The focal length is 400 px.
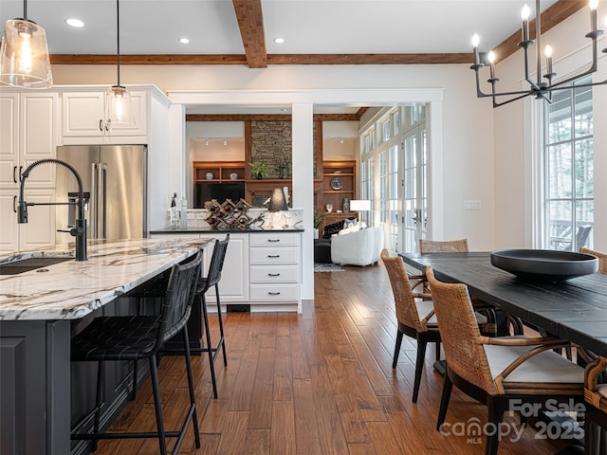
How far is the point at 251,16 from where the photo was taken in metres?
3.38

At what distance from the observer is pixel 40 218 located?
164 inches

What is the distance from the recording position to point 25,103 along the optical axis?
4.14 m

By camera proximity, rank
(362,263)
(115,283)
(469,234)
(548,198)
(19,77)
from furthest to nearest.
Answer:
(362,263) → (469,234) → (548,198) → (19,77) → (115,283)

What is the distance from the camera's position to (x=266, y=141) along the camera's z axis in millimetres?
9984

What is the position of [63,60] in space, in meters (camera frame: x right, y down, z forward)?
(-2.75, -1.92, 4.62)

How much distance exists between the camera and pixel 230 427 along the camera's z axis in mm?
2012

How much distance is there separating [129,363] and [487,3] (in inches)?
157

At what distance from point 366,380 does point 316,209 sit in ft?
26.4

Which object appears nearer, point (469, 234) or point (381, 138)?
point (469, 234)

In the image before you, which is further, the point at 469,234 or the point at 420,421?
the point at 469,234

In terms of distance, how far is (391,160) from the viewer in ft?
25.2

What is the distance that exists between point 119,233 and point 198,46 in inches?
86.4

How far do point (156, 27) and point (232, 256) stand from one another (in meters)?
2.40

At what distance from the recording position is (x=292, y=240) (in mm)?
4293

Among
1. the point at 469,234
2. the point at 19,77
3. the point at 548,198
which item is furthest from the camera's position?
the point at 469,234

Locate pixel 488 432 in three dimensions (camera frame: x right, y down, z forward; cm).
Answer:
(69, 76, 150)

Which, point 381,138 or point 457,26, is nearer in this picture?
point 457,26

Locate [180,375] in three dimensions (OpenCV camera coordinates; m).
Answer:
(-0.81, 0.98, 2.65)

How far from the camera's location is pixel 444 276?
7.43 feet

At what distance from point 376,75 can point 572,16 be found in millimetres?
1960

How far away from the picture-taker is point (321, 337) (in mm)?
3418

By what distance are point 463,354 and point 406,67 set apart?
4.02m
